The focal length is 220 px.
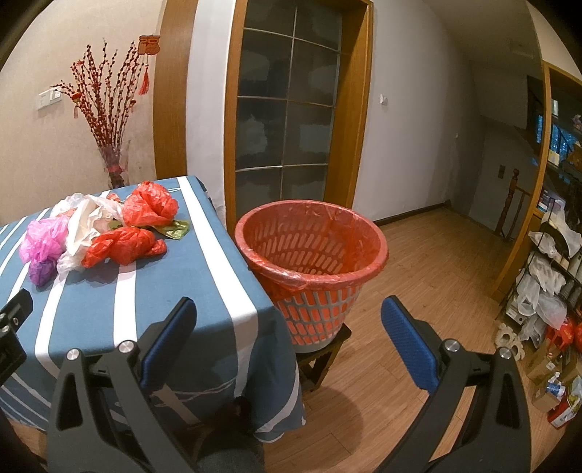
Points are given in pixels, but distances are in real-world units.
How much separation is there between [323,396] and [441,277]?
4.525 feet

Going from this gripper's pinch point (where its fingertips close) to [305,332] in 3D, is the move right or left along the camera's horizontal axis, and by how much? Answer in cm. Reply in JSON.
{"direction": "right", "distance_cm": 2.9}

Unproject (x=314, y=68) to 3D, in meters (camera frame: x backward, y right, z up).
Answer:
(-1.323, 0.184, 1.271)

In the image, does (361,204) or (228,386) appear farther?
(361,204)

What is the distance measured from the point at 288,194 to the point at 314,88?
0.89 m

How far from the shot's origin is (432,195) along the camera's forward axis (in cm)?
268.0

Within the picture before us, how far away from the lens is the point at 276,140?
1505 mm

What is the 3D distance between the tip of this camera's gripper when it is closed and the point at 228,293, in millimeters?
135

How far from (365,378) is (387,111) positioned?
6.239 feet

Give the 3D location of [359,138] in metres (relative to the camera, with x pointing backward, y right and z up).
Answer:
(-1.492, 0.517, 0.734)

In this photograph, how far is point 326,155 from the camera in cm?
179.0

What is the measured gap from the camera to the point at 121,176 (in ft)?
2.00

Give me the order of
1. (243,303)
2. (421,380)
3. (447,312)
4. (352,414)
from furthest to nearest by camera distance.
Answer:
(447,312)
(352,414)
(243,303)
(421,380)

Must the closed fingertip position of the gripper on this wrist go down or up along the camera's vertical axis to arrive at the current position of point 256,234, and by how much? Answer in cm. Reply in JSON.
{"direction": "up", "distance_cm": 4.3}

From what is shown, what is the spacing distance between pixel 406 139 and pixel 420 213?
127.8cm

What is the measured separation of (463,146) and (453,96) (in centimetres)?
110.2

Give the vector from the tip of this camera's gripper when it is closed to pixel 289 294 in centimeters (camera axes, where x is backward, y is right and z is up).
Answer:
(-18.8, -0.1, -4.5)

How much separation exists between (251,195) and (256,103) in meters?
0.67

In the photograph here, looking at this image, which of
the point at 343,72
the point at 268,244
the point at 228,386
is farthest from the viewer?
the point at 343,72

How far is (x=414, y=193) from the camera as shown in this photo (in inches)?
92.66

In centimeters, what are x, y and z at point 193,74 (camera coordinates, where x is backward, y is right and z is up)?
(-78.0, -45.6, 77.3)

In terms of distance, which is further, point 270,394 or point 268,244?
point 268,244

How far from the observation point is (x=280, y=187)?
171.4cm

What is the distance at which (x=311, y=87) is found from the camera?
4.600ft

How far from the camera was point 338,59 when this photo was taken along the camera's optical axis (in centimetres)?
135.5

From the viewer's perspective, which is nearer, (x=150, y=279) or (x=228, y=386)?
(x=150, y=279)

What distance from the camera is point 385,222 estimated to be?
225.4 centimetres
